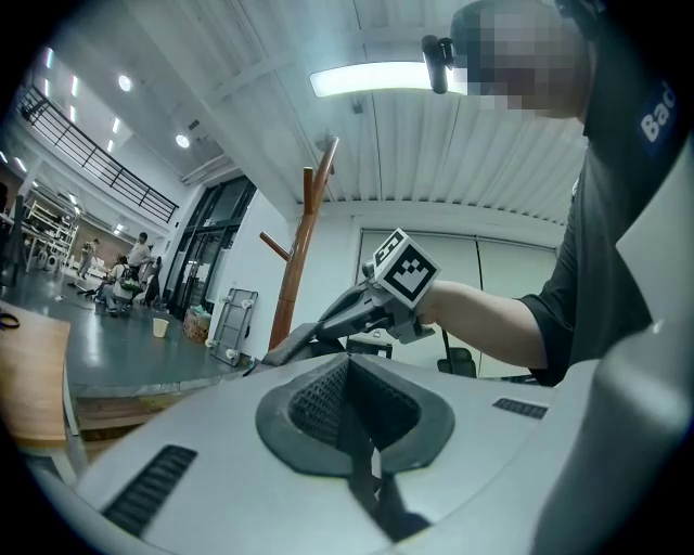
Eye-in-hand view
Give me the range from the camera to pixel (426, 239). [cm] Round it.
~214 cm

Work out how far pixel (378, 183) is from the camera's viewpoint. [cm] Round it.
~189 cm

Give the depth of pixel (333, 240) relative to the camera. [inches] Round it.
~89 in

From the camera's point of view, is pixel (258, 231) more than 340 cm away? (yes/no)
No

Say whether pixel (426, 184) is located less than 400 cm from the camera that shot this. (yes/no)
Yes

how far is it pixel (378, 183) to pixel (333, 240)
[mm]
~968 mm

